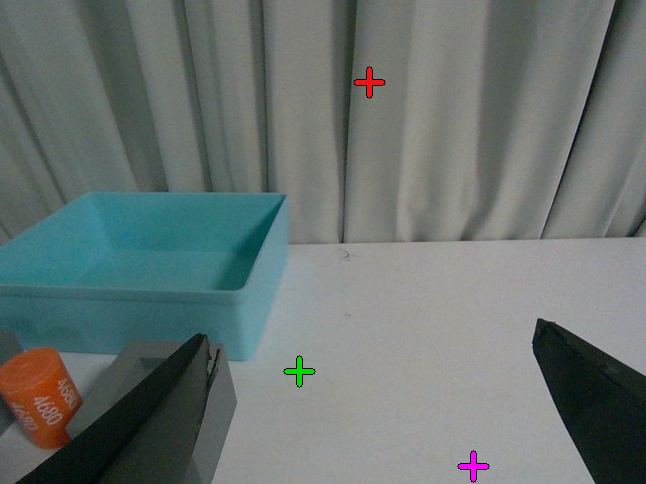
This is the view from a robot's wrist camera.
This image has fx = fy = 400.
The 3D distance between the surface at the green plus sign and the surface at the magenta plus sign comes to 7.4 inches.
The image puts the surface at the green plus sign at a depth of 17.0 inches.
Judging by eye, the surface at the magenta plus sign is 13.4 inches from the camera.
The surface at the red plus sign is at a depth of 20.0 inches.
